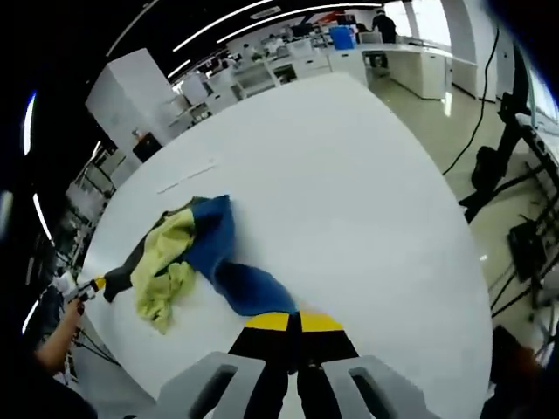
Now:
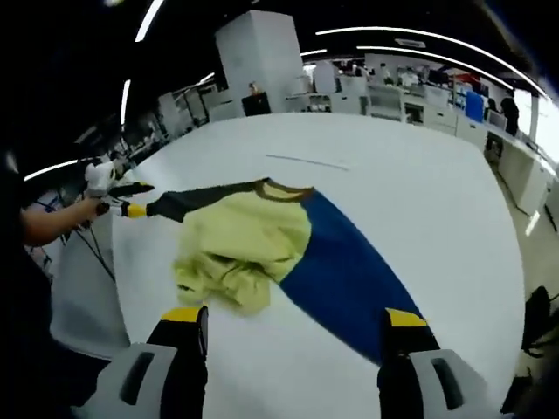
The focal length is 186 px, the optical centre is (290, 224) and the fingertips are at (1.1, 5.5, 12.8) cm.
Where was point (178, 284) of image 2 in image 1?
[150, 318]
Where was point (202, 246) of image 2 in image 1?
[147, 277]
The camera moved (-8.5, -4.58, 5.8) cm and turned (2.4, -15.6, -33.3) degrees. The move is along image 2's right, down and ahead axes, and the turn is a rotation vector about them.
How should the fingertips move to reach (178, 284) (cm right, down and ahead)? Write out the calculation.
Match in image 1: (150, 318)
Lens distortion: too large to triangulate
Depth by eye ≈ 25.1 cm
Right of the camera ≈ -18.1 cm
Down from the camera ≈ 9.7 cm
Offset = (right, down, depth) - fingertips = (-18.1, 9.7, 25.1) - (1.1, 5.5, 12.8) = (-19.2, 4.2, 12.3) cm
Is that point where the fingertips would close? no
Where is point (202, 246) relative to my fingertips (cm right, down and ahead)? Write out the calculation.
Match in image 1: (147, 277)
Lens distortion: too large to triangulate
Depth by eye ≈ 23.6 cm
Right of the camera ≈ -12.2 cm
Down from the camera ≈ 3.0 cm
Offset = (right, down, depth) - fingertips = (-12.2, 3.0, 23.6) - (1.1, 5.5, 12.8) = (-13.3, -2.5, 10.8) cm
Is that point where the fingertips would close? no
